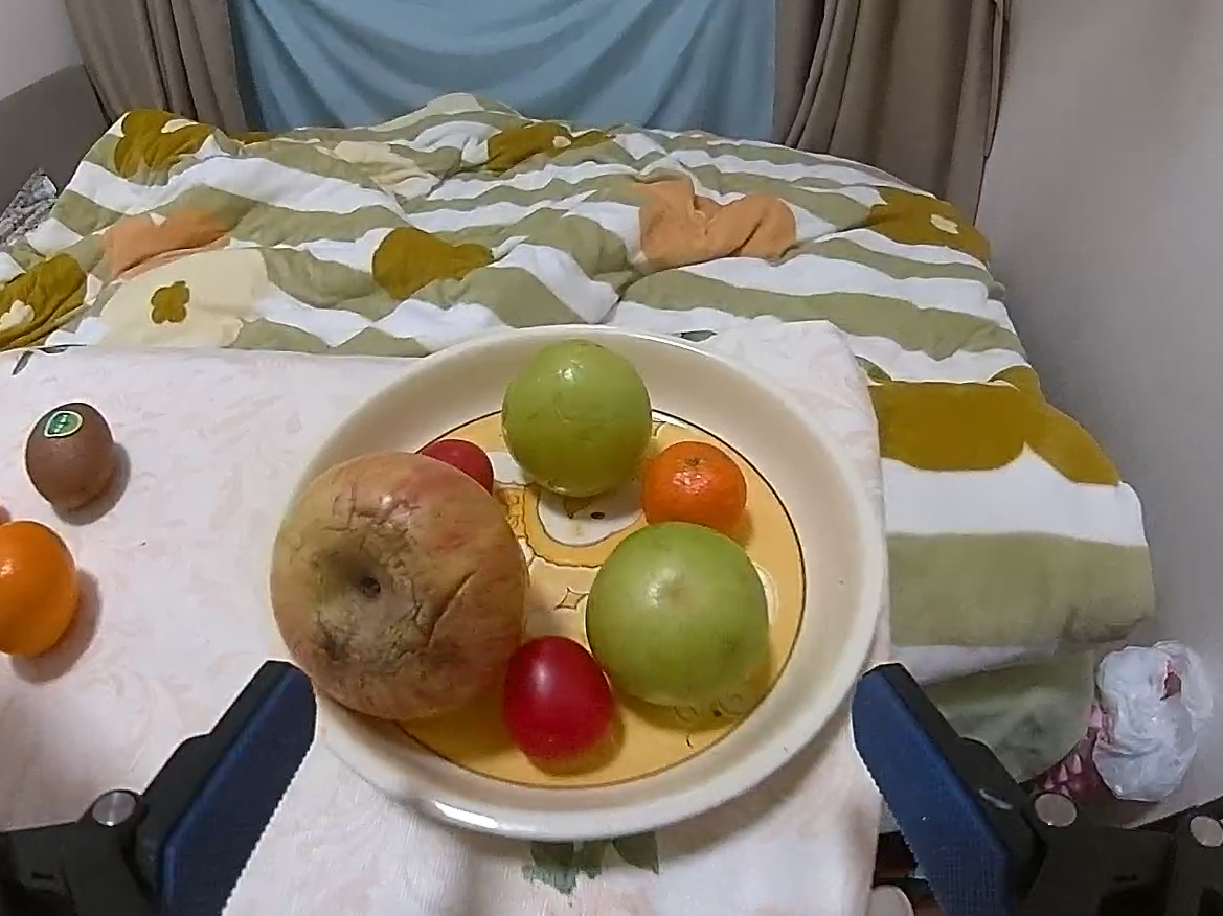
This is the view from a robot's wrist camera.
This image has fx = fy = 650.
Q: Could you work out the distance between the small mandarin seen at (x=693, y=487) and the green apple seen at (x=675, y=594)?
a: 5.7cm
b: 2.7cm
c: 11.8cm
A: a
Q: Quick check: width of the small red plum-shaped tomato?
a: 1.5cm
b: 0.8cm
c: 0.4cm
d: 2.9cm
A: d
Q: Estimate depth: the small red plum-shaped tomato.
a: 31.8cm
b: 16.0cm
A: b
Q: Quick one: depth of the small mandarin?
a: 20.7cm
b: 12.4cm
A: a
